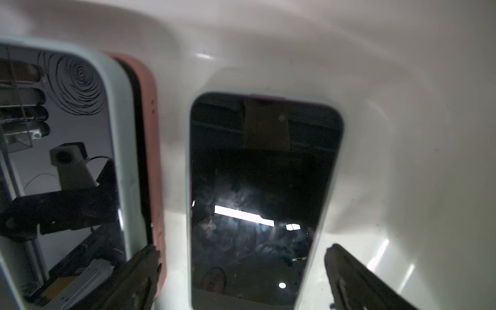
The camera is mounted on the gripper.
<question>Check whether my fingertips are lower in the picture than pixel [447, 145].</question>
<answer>yes</answer>
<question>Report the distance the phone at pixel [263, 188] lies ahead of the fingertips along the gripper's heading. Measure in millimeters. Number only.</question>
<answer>17</answer>
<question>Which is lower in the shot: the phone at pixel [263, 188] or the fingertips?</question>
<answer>the fingertips</answer>
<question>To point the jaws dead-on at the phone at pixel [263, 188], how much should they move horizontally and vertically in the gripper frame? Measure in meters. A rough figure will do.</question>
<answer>right by 0.01 / up by 0.03</answer>
